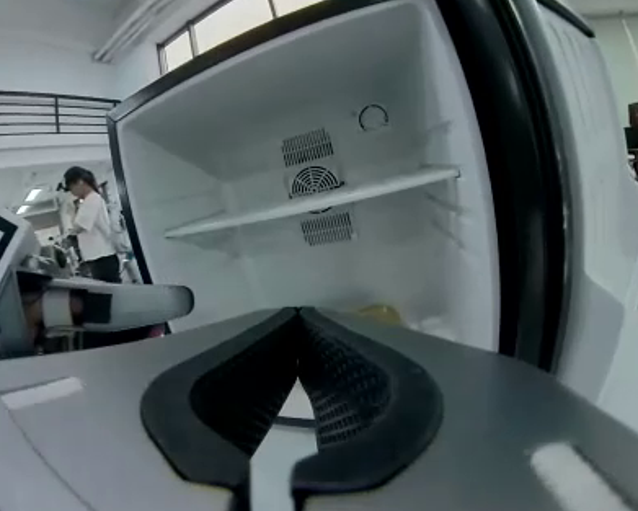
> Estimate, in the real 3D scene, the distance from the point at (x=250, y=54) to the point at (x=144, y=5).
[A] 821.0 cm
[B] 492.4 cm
[B] 492.4 cm
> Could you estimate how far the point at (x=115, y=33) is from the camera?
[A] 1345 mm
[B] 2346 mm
[B] 2346 mm
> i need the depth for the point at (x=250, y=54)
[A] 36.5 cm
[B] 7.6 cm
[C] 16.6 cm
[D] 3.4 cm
[C] 16.6 cm
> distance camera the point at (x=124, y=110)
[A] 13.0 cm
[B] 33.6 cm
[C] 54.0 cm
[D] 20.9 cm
[D] 20.9 cm
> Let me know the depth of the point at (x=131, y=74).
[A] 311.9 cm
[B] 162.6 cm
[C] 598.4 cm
[A] 311.9 cm
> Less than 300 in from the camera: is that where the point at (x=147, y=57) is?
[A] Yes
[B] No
[A] Yes
